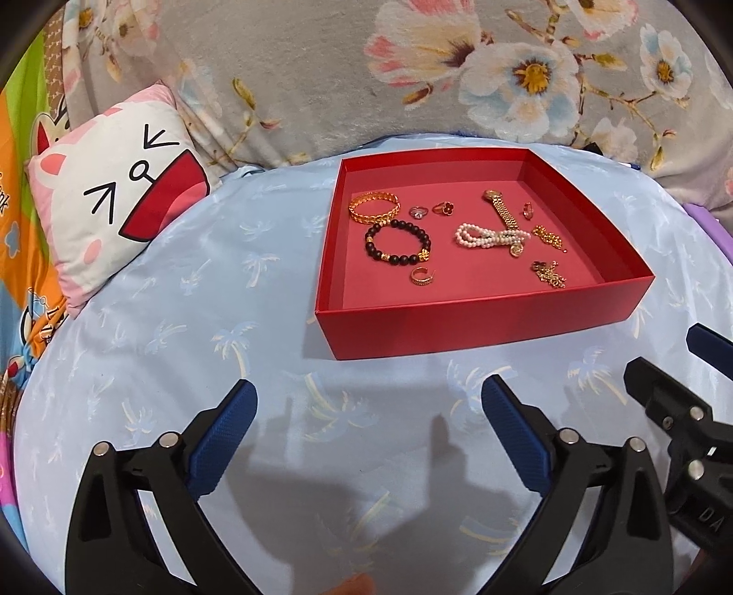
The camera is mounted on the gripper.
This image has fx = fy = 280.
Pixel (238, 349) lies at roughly 19.4 centimetres from the camera.
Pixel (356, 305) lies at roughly 21.1 centimetres from the camera.
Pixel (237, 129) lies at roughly 41.8 centimetres from the camera.
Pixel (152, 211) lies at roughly 33.4 centimetres from the camera.
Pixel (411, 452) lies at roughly 13.1 centimetres from the camera.
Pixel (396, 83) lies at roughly 34.4 centimetres from the camera.
